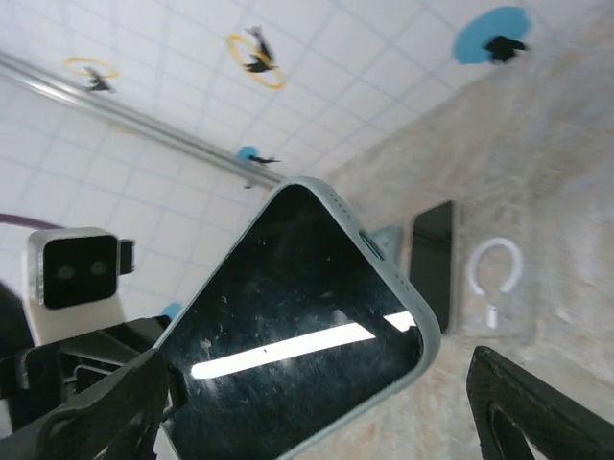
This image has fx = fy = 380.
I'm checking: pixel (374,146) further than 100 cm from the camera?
no
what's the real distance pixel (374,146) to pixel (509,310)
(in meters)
0.412 m
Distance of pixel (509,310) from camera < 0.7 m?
yes
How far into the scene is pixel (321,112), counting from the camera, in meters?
0.632 m
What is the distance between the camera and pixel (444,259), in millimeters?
387 mm
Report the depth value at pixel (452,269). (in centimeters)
37.3 cm
